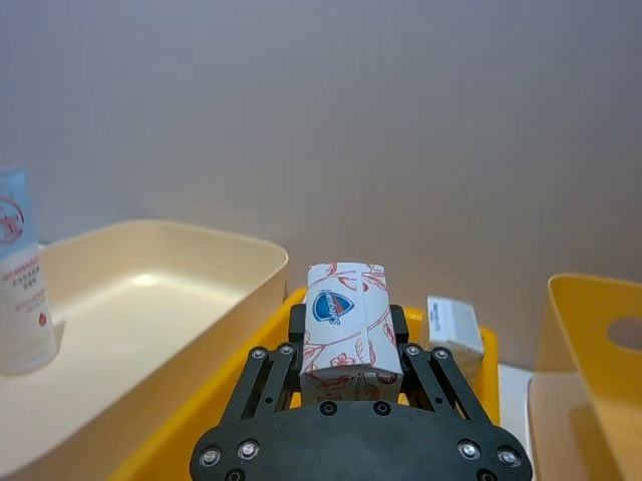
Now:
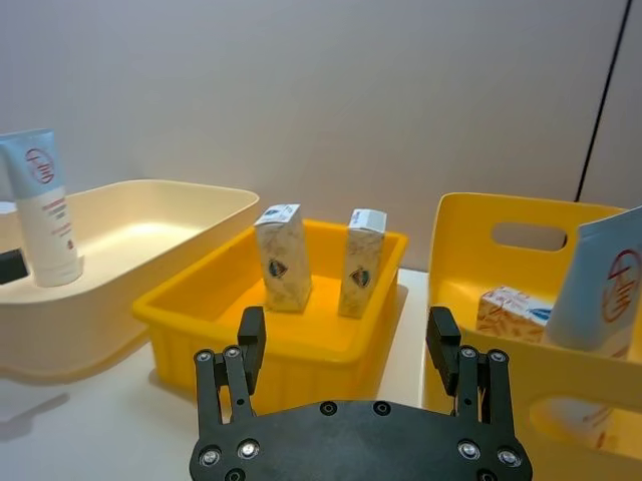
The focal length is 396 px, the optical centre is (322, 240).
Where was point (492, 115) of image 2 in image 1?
[619, 171]
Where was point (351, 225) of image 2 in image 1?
[434, 335]
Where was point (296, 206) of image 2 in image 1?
hidden
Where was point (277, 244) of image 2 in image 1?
hidden
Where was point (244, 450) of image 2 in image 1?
on the gripper
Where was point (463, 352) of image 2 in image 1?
on the gripper
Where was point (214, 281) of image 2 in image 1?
hidden
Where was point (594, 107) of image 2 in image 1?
out of view
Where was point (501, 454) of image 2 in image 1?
on the gripper
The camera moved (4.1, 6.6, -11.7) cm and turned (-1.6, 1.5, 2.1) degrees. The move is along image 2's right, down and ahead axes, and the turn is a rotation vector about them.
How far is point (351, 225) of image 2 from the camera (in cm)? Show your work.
Same point in image 1: (434, 335)
Lens distortion: small
Without the rotation = (434, 335) rotated by (1.6, -1.5, -2.1) degrees = (425, 319)
Disparity in y = 319 - 225 = 94 px
Pixels from centre = 319 - 240 = 79 px
Depth = (focal length * move down - pixels from centre * move ahead) / disparity = (396 * 6.6 - 79 * (-11.7)) / 94 = (2613.6 - (-924.3)) / 94 = 3537.9 / 94 = 37.6 cm
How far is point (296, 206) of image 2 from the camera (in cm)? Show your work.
Same point in image 1: hidden, so can't triangulate
Estimated depth: about 41.6 cm
